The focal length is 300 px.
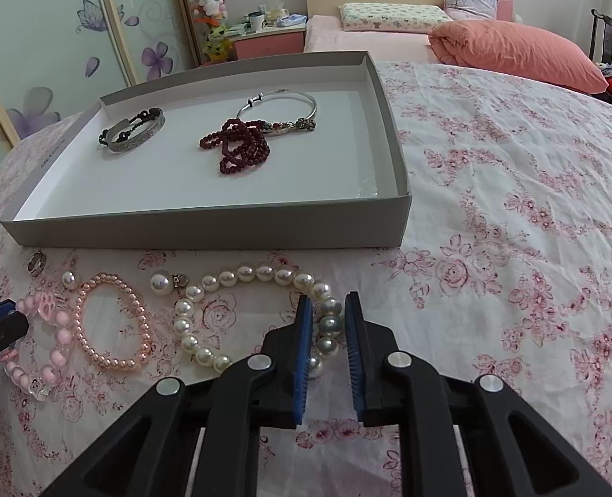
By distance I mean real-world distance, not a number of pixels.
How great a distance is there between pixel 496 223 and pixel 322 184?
0.349ft

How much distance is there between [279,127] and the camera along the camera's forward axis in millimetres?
210

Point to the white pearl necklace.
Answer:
[242, 275]

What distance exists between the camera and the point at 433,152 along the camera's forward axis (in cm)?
18.8

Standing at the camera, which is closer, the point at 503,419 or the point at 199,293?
the point at 503,419

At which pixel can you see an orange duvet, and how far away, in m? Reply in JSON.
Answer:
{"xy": [514, 49], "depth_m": 0.673}

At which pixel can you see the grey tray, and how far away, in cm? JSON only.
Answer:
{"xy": [213, 228], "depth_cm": 13.8}

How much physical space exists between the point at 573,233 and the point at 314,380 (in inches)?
6.95

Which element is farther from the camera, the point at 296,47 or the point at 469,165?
the point at 296,47

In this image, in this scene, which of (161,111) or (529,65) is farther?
(529,65)

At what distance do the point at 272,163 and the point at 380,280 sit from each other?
10.8 cm

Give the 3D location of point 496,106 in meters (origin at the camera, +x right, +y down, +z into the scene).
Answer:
(0.184, -0.137, 0.224)

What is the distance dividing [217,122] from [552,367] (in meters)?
0.292

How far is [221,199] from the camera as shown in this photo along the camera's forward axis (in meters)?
0.180

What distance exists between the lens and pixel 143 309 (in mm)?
138

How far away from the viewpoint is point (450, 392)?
6.5cm

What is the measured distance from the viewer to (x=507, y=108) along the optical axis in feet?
0.729

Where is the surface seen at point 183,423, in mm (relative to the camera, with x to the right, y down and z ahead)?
(-30, 43, 60)

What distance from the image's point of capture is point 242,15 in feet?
5.244

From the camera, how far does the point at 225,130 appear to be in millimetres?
212
